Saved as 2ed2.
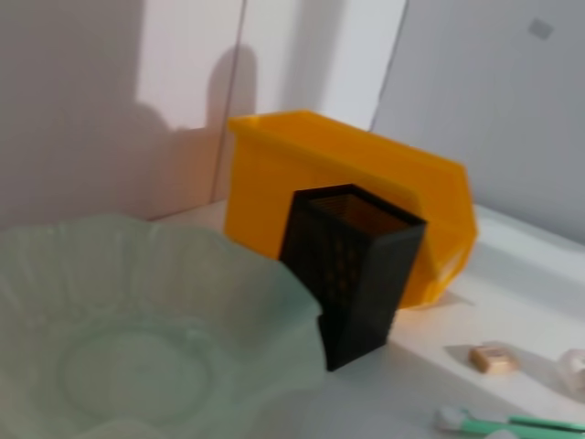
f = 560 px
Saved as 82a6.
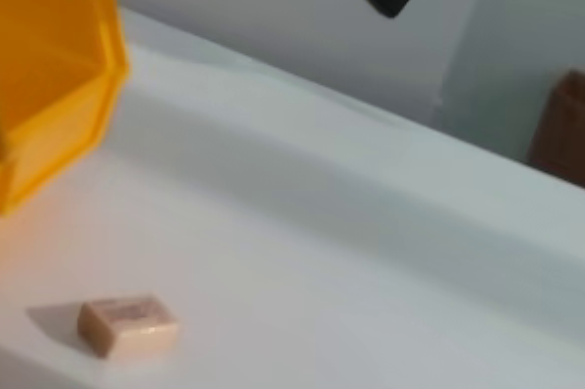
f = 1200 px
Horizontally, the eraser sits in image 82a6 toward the left.
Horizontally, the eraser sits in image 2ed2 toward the right.
